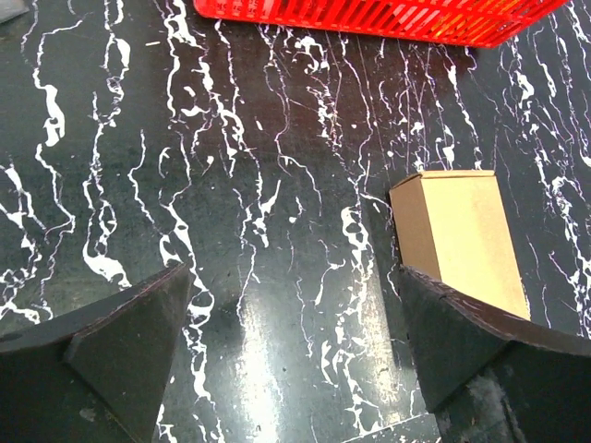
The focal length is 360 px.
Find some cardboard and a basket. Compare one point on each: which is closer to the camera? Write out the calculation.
Cardboard: pixel (452, 230), depth ≈ 32.3 cm
Basket: pixel (483, 23), depth ≈ 40.2 cm
Depths: 32.3 < 40.2
Closer: cardboard
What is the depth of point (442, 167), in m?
0.404
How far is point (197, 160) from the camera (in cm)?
31.4
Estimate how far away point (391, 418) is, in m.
0.320
